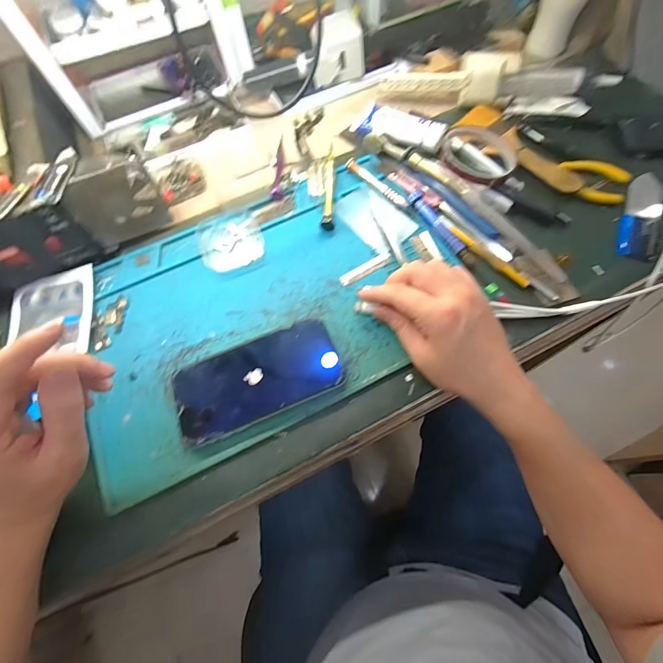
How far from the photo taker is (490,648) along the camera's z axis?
0.294m

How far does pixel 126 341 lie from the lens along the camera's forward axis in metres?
0.338

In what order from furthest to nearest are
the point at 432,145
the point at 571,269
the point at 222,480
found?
the point at 432,145, the point at 571,269, the point at 222,480

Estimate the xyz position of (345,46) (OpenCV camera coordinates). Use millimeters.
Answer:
(17, -348, 425)

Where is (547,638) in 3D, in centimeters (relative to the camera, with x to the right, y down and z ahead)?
(21.7, 30.8, 35.0)

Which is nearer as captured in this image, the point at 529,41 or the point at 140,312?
the point at 140,312

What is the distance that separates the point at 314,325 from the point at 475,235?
0.642ft

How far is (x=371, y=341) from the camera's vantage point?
32.4 cm

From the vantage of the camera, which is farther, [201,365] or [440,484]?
[440,484]

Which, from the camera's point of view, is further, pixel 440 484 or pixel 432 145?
pixel 440 484

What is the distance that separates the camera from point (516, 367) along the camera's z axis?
282 millimetres

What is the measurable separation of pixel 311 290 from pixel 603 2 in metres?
0.510

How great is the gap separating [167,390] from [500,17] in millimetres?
625

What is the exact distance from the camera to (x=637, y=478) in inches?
34.43

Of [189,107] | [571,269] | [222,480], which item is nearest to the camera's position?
[222,480]

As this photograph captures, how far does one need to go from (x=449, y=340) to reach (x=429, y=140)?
0.871 ft

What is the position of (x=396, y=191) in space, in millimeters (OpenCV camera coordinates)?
(71, -154, 383)

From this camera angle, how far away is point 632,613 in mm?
268

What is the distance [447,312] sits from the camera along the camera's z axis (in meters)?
0.261

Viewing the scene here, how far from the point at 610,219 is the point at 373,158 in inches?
10.29

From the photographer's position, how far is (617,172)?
0.373 metres

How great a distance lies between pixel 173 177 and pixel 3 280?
20.2 cm

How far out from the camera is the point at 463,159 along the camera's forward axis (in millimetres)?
412
